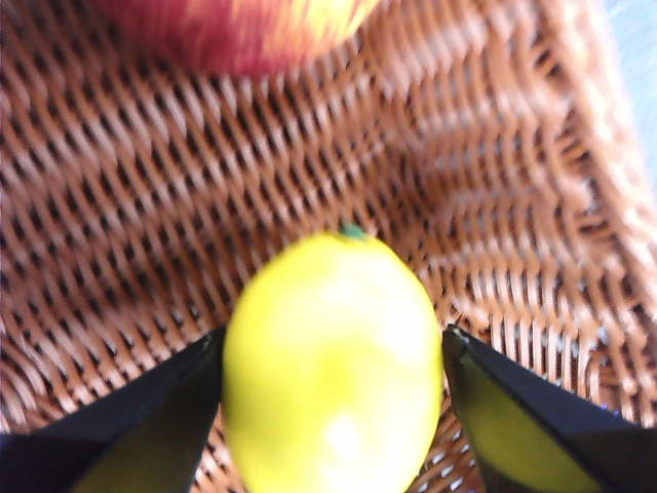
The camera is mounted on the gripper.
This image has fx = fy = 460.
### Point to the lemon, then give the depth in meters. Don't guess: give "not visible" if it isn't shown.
[334, 364], 0.105 m

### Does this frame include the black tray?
Nope

